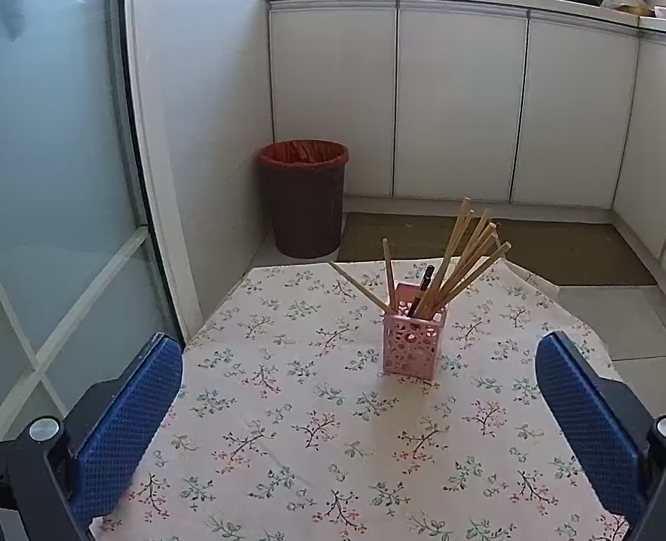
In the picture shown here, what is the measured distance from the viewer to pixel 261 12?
1.110m

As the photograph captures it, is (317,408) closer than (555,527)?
No

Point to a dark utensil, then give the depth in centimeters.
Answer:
(422, 288), 55.2 centimeters

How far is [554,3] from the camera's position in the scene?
1.001 meters

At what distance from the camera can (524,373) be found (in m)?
0.541

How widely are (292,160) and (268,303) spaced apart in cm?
75.0

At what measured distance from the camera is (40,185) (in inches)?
12.83

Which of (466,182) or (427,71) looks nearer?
(427,71)

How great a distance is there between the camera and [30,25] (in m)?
0.264

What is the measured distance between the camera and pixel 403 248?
133.7cm

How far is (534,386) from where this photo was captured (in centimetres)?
52.0

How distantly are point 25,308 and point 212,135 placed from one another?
2.374 feet

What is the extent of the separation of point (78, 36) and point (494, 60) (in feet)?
3.837

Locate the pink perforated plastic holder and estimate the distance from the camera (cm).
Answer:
[411,344], 52.9 cm

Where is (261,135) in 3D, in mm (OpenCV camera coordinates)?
(-222, -404, 1269)

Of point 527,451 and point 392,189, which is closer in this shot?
point 527,451

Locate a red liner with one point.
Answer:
[304,154]

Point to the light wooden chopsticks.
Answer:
(463, 261)

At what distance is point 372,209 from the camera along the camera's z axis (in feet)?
4.945

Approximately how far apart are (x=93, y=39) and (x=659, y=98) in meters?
1.373

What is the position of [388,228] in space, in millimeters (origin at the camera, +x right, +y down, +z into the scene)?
(184, -139, 1435)
